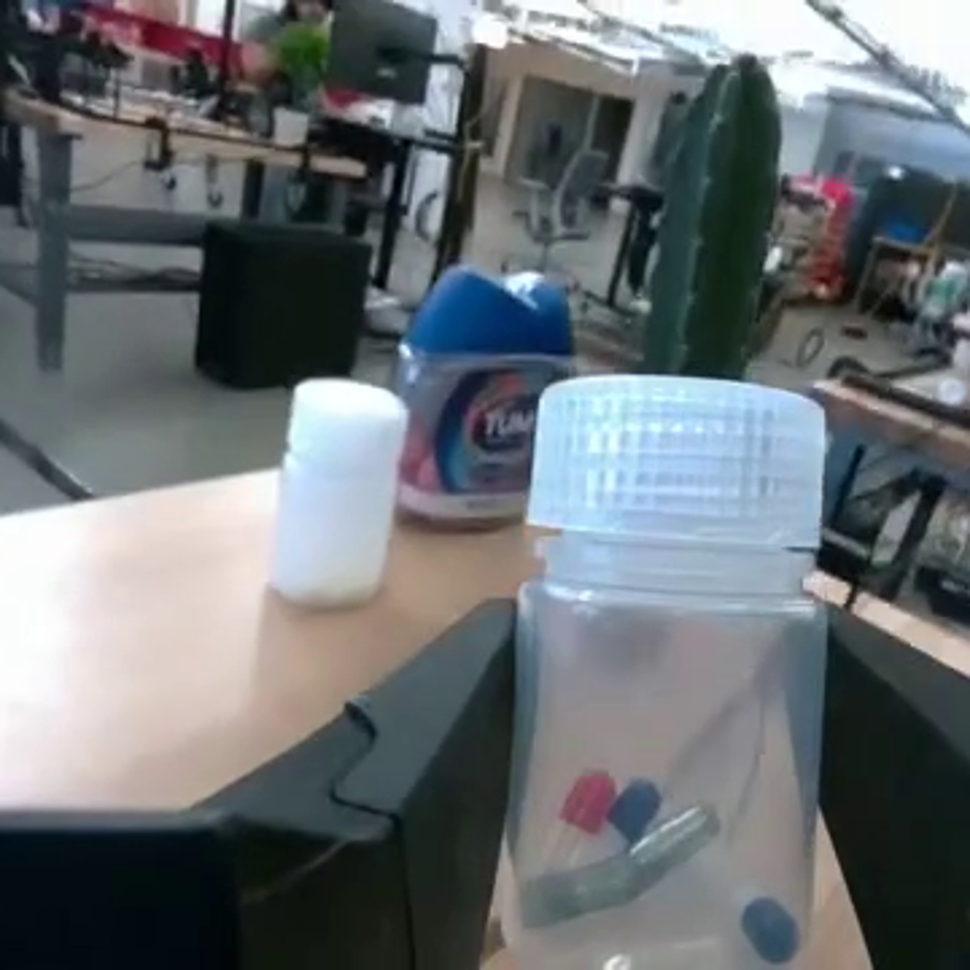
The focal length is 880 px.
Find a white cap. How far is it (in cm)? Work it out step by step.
Location: (674, 456)
Opposite edges: (533, 447), (823, 471)
Span in pixels = sqrt((823 - 533)^2 + (471 - 447)^2) = 291 px
Real span: about 3.3 cm
Distance = focal length * real span / span in pixels = 880 * 3.3 / 291 = 10.0 cm
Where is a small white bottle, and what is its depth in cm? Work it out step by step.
Location: (351, 416)
Opposite edges: (321, 604), (352, 383)
Span in pixels = sqrt((352 - 321)^2 + (604 - 383)^2) = 223 px
Real span: about 6.5 cm
Distance = focal length * real span / span in pixels = 880 * 6.5 / 223 = 25.7 cm
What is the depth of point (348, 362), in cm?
345.5
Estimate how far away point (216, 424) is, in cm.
278.5
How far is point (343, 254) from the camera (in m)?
3.21
